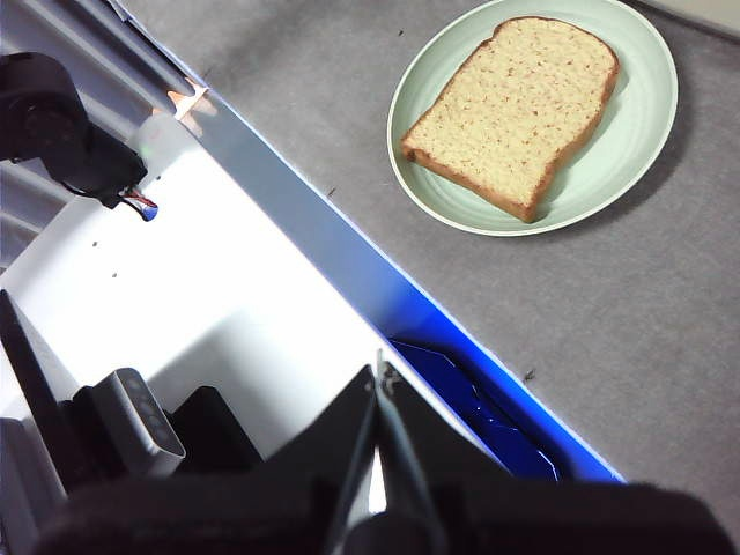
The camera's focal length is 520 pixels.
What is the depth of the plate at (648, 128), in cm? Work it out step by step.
True size: about 20.4 cm
Edges: (387, 118), (674, 118)
Size in the image = 674 - 387 = 287 px
Distance from the camera = focal length * true size / size in the image = 520 * 20.4 / 287 = 37.0 cm
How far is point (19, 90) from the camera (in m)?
0.364
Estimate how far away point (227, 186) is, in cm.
47.9
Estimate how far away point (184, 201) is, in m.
0.492
